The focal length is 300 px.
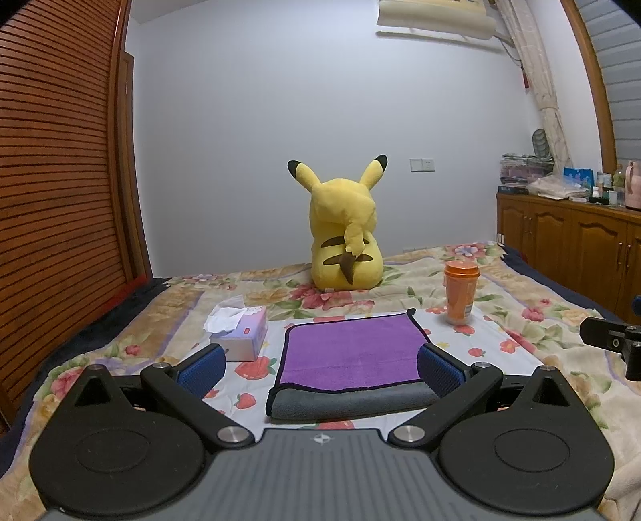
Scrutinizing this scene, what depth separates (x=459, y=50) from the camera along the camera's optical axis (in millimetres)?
1555

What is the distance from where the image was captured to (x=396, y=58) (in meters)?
1.593

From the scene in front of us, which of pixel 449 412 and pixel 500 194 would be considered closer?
pixel 449 412

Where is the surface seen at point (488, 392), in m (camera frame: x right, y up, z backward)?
(0.051, -0.035, -0.077)

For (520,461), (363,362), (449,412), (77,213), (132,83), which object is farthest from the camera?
(132,83)

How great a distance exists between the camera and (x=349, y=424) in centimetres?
37.9

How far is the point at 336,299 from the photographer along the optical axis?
34.16 inches

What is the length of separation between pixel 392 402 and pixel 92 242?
942 millimetres

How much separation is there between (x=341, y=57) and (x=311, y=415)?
205.8 cm

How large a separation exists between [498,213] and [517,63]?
4.274 ft

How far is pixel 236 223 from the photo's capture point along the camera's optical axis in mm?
1889

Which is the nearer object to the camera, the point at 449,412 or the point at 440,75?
the point at 449,412

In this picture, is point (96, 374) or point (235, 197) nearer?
point (96, 374)

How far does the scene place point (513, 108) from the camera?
5.449ft

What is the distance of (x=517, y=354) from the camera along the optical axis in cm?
47.0

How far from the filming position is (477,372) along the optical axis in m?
0.089

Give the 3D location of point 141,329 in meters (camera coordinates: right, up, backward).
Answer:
(-0.494, -0.139, -0.686)

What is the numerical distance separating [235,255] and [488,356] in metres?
1.748

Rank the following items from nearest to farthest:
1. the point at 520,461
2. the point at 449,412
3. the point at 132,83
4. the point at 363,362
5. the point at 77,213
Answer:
the point at 520,461 → the point at 449,412 → the point at 363,362 → the point at 77,213 → the point at 132,83

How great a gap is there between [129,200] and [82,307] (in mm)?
463

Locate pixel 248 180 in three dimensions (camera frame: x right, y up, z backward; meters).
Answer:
(-0.493, 0.632, -1.812)

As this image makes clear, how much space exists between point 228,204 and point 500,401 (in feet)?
6.458

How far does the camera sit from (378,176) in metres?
1.010
